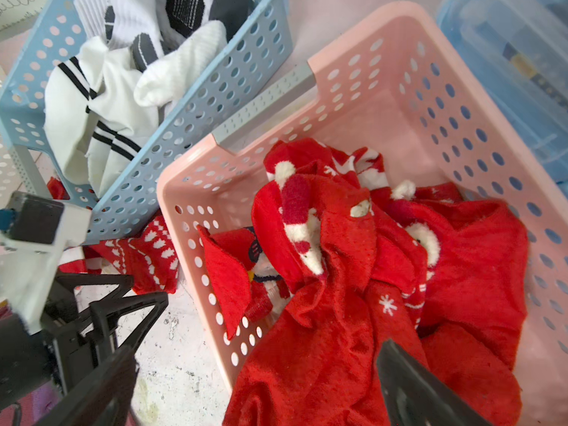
camera range to the white sock @ (172, 73): 194 millimetres
physical length of the white sock @ (172, 73): 90 millimetres
width across the white sock @ (172, 73): 30 millimetres
real distance the blue basket @ (240, 70) to the white sock @ (172, 73): 55 millimetres
